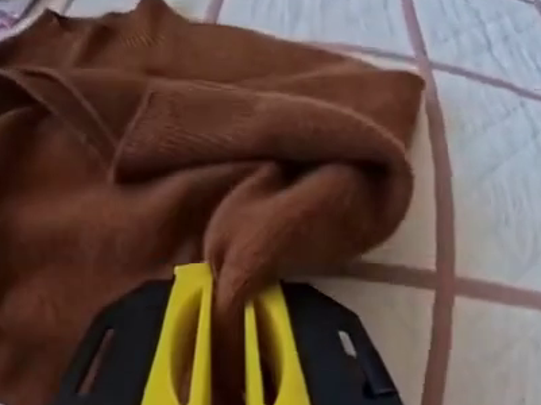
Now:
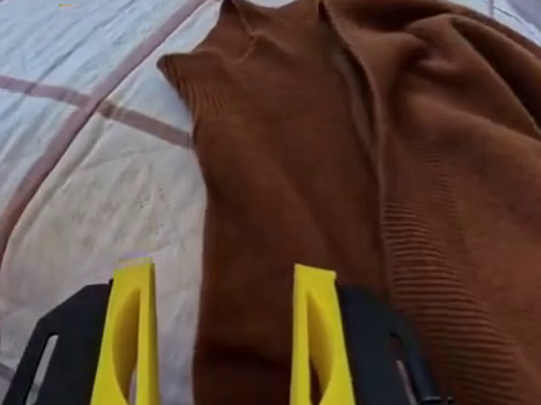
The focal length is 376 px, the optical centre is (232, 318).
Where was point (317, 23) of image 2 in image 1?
[107, 52]
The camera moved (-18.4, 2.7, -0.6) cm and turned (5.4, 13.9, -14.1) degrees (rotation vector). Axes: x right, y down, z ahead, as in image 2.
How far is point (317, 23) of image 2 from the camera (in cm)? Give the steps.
Match in image 1: (107, 52)
Lens distortion: too large to triangulate
Estimated depth ≈ 25.8 cm
